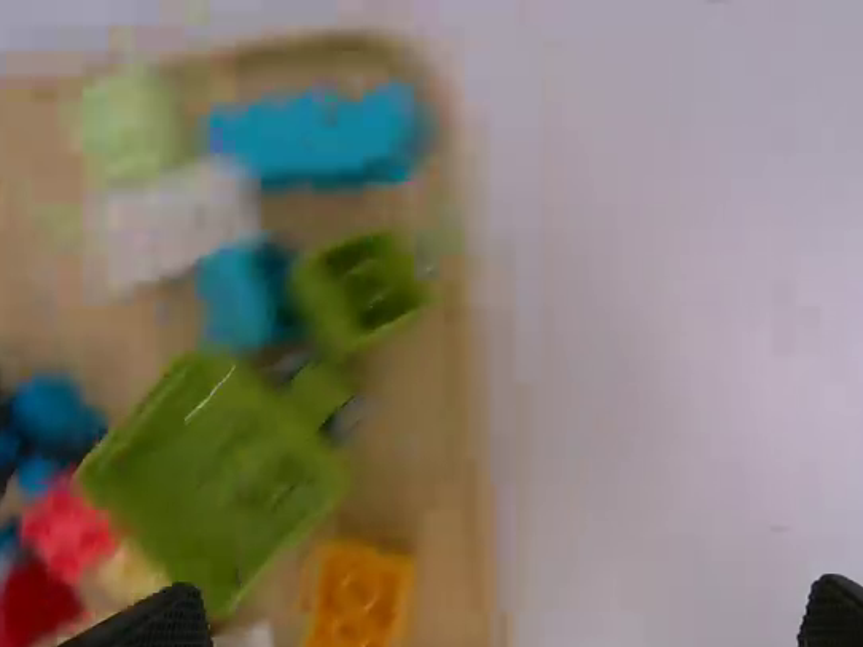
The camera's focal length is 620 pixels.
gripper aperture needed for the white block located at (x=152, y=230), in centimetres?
Around 3.3 centimetres
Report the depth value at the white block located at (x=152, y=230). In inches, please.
Around 8.5 inches
